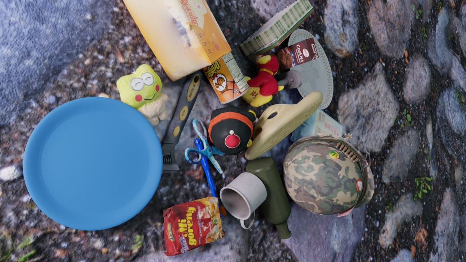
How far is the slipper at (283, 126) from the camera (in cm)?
81.9
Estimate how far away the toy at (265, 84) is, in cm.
80.6
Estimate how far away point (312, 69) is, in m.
0.97
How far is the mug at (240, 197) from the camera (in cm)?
74.0
